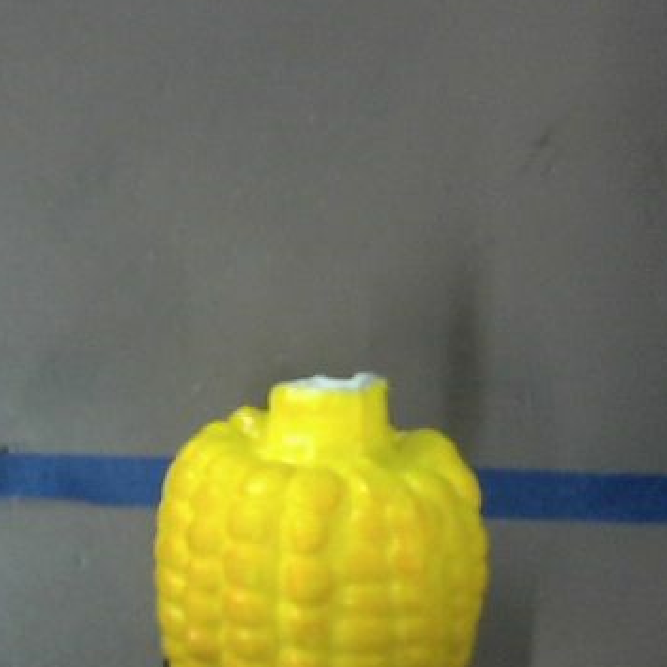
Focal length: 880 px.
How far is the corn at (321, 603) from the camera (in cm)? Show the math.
Actual size ≈ 4.6 cm
Endpoints: (158, 603), (480, 603)
Apparent size = 480 − 158 = 322 px
Distance from the camera = focal length × actual size ÷ apparent size = 880 × 4.6 ÷ 322 = 12.6 cm
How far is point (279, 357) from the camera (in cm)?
16.6
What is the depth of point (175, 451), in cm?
16.8
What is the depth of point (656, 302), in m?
0.17
